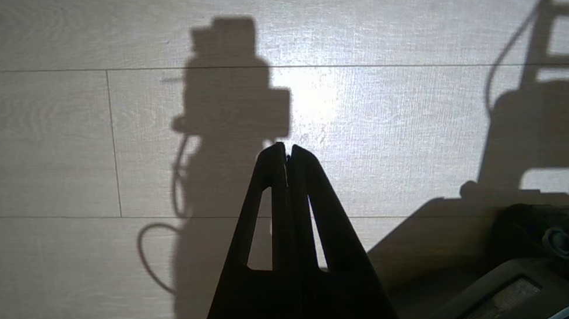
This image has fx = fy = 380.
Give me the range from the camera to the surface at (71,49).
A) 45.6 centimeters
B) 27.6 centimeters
A) 45.6 centimeters
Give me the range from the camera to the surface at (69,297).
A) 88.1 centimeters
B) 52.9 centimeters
B) 52.9 centimeters
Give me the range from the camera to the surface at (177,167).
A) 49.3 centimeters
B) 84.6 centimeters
A) 49.3 centimeters
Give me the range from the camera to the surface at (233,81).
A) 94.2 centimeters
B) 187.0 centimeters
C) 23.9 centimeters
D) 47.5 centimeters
D) 47.5 centimeters
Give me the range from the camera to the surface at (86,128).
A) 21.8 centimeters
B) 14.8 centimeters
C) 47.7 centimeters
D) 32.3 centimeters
C) 47.7 centimeters
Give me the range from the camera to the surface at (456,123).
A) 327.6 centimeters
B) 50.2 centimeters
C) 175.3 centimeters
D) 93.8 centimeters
B) 50.2 centimeters
